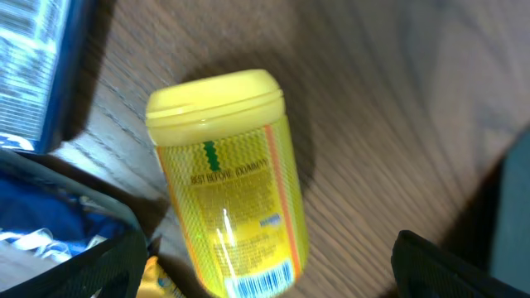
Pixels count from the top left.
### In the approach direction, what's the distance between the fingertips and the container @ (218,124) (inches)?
0.6 in

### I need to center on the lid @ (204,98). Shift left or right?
left

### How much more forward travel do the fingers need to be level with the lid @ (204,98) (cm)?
1.8 cm

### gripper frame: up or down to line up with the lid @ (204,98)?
up

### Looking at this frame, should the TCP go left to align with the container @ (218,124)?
yes

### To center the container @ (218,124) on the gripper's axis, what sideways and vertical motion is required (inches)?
left 0.6 in / up 1.6 in

